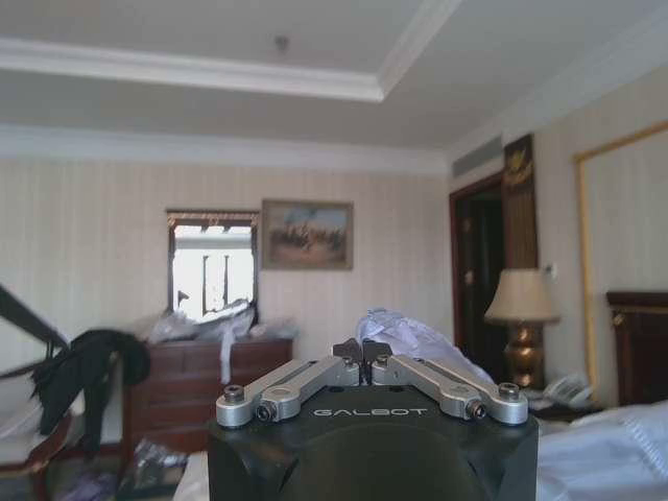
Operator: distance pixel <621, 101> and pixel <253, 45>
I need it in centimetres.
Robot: Approx. 204.3 centimetres
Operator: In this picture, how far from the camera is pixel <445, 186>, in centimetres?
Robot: Approx. 399.7 centimetres
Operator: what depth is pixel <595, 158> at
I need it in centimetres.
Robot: Approx. 232.2 centimetres
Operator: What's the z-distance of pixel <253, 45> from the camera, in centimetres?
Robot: Approx. 236.3 centimetres
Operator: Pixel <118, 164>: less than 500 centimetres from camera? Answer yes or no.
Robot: Yes
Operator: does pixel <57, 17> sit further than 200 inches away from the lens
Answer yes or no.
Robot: No
